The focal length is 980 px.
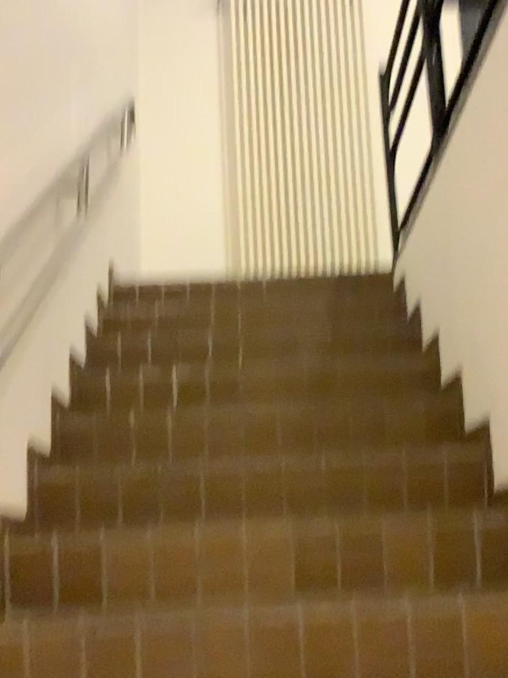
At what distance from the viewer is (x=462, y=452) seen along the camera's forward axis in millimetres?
2700

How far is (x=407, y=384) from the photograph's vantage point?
332 centimetres

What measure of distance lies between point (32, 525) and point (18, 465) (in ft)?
0.51

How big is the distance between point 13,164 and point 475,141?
1175 mm

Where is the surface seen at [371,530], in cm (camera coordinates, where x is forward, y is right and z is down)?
(234, 28, 46)

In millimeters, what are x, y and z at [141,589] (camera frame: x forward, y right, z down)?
(2110, -243, 543)

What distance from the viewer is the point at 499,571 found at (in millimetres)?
2206

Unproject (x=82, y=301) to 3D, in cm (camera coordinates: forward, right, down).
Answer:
(382, -66, -14)

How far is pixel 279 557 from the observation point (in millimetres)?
2236

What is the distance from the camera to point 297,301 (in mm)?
4387

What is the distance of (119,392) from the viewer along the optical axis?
3400 mm

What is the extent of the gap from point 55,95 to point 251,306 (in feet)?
4.84

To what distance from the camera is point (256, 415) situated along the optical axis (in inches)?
123

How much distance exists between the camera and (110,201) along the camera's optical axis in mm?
4444

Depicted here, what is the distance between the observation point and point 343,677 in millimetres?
1827
